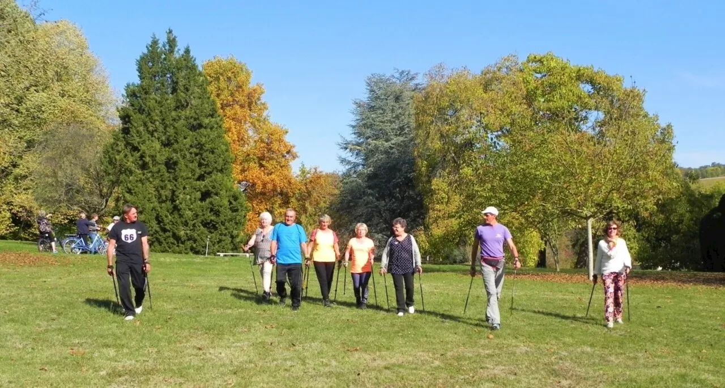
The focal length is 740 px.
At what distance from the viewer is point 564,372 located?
890 cm

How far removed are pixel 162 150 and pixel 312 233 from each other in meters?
25.0

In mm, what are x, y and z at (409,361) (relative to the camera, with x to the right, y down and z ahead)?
(594, 2126, 9477)

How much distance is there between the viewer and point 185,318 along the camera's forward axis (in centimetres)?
1266

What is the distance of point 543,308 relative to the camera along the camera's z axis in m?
15.3

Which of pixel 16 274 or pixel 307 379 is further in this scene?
pixel 16 274

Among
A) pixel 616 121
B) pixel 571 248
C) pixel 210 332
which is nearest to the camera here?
pixel 210 332

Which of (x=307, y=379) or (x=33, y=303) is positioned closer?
(x=307, y=379)

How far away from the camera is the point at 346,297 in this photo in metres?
17.0

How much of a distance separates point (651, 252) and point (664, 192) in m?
8.97

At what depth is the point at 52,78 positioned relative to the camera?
36719 mm

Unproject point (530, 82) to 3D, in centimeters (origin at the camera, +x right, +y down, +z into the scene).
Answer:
(900, -598, 3994)

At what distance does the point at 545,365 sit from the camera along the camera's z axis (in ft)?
30.6

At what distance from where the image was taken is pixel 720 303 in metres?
17.4

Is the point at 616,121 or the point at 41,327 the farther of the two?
the point at 616,121

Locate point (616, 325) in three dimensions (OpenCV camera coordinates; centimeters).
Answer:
(437, 227, 1280)

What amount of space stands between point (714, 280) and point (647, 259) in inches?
664

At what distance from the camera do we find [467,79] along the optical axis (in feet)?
132

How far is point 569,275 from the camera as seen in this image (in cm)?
2878

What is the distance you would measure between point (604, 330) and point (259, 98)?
1457 inches

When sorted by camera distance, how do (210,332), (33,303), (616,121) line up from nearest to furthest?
(210,332), (33,303), (616,121)

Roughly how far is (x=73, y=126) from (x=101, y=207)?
4555 millimetres

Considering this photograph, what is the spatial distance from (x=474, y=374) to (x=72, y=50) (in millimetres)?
44794
